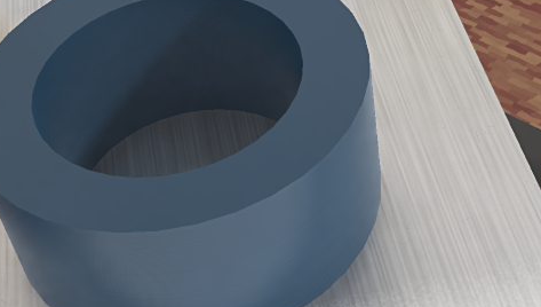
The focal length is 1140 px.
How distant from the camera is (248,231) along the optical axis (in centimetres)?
28.5

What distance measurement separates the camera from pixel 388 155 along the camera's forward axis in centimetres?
35.2

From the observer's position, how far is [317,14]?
32.9 cm

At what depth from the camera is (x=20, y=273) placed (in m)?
0.339

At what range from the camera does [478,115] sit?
35.9cm

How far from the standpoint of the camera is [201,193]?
0.934ft

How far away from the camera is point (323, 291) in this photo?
1.041 ft
